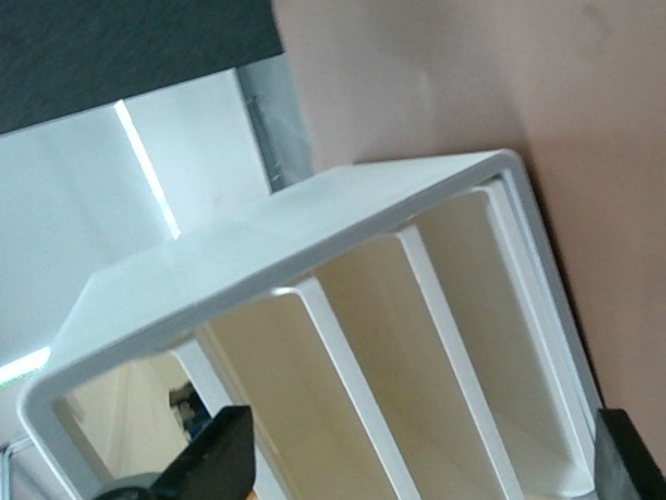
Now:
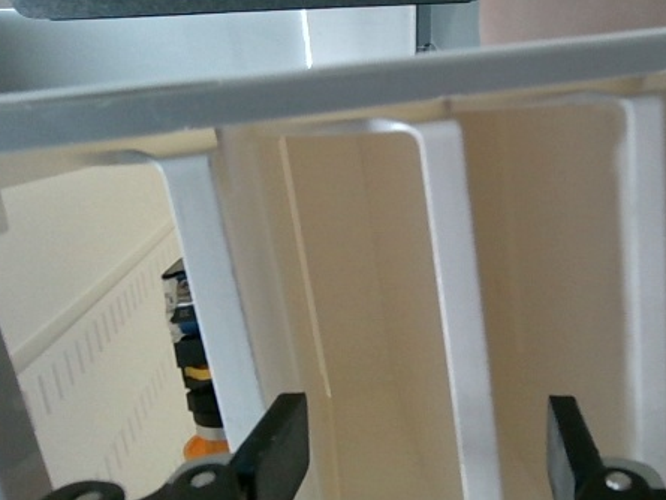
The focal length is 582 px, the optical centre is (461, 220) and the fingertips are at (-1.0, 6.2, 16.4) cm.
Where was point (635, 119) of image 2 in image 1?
[405, 241]
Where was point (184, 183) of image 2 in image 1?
[189, 356]
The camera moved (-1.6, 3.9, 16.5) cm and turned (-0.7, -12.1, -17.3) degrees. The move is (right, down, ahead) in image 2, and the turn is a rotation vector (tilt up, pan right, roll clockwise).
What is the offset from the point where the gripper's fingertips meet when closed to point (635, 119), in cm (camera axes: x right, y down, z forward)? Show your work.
In image 1: (405, 241)
Lens distortion: small
Without the rotation = (405, 241) rotated by (0.7, 12.1, 17.3) degrees = (524, 235)
Shift in y = 235 - 119 = 116 px
Pixels from centre = 235 - 220 = 15 px
Depth = (focal length × move down - pixels from centre × move ahead) / shift = (582 × 3.9 - 15 × 16.5) / 116 = (2269.8 - 247.5) / 116 = 2022.3 / 116 = 17.4 cm
Right of the camera = (x - centre x) × depth / focal length = (635 - 461) × 17.4 / 582 = 5.2 cm
Down from the camera = (y - centre y) × depth / focal length = (119 - 220) × 17.4 / 582 = -3.0 cm
Offset = (right, down, depth) - fingertips = (5.2, -3.0, 17.4) - (-1.0, 6.2, 16.4) = (6.2, -9.2, 1.0) cm
Between the fingers? no
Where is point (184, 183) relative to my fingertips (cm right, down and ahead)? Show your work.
In image 1: (189, 356)
Lens distortion: small
Without the rotation = (189, 356) rotated by (0.7, 12.1, 17.3) degrees = (302, 276)
Shift in x = 302 - 184 = 118 px
Pixels from centre = 302 - 461 = -159 px
Depth = (focal length × move right - pixels from centre × move ahead) / shift = (582 × (-1.6) - (-159) × 16.5) / 118 = (-931.2 - (-2623.5)) / 118 = 1692.3 / 118 = 14.3 cm
Right of the camera = (x - centre x) × depth / focal length = (184 - 461) × 14.3 / 582 = -6.8 cm
Down from the camera = (y - centre y) × depth / focal length = (183 - 220) × 14.3 / 582 = -0.9 cm
Offset = (right, down, depth) - fingertips = (-6.8, -0.9, 14.3) - (-1.0, 6.2, 16.4) = (-5.8, -7.1, -2.1) cm
Between the fingers? no
